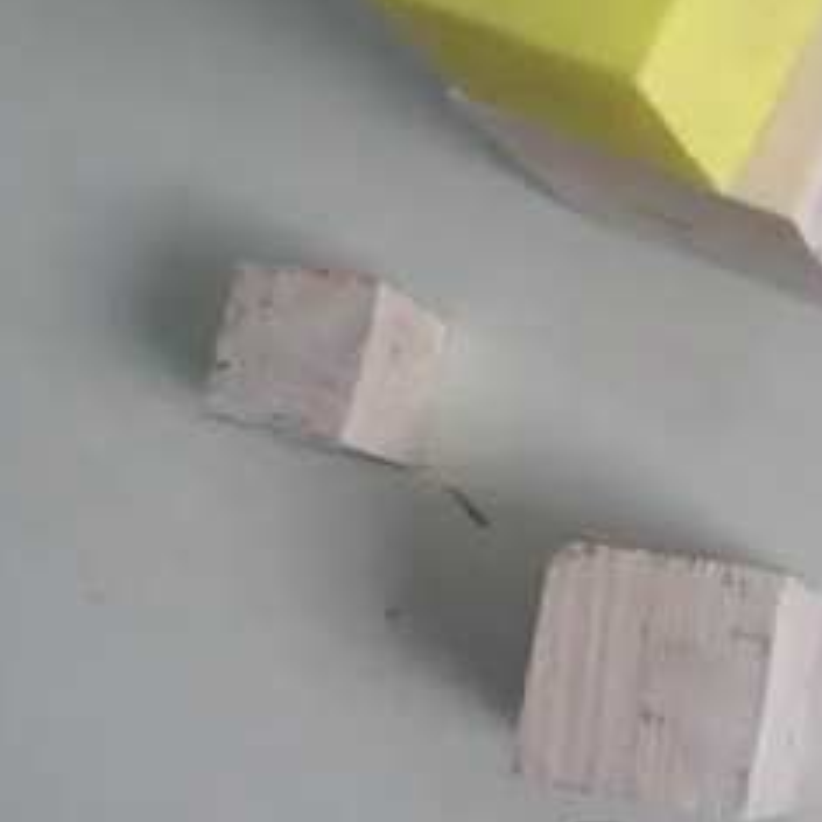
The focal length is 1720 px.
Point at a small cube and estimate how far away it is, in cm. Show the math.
Position in the image: (676, 662)
Opposite edges: (652, 801), (693, 560)
Size in pixels = √((693 - 652)² + (801 - 560)²) = 244 px
Actual size ≈ 4.9 cm
Depth = focal length · actual size / size in pixels = 1720 · 4.9 / 244 = 34.5 cm
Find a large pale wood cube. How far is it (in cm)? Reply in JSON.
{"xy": [816, 215], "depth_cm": 33.2}
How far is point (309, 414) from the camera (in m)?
0.398
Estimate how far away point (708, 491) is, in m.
0.401
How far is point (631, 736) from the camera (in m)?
0.346
